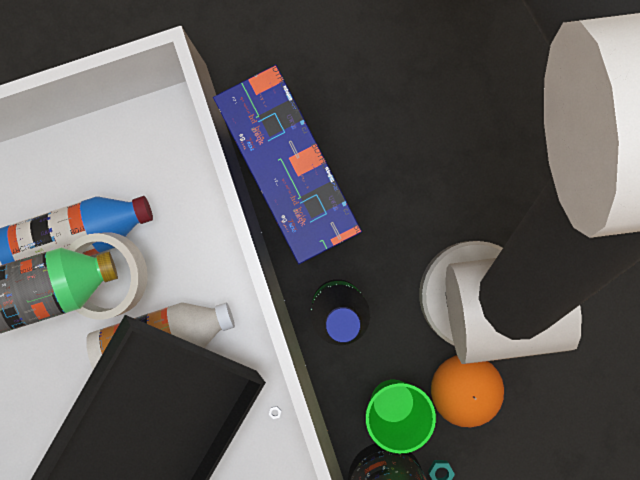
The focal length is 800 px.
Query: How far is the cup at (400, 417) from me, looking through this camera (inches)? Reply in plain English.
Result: Roughly 36.9 inches.
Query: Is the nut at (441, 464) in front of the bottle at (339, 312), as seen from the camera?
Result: no
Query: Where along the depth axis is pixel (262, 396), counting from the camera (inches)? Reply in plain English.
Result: It's roughly 37.0 inches from the lens.
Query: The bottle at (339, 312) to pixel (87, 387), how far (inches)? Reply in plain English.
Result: Just about 10.4 inches.
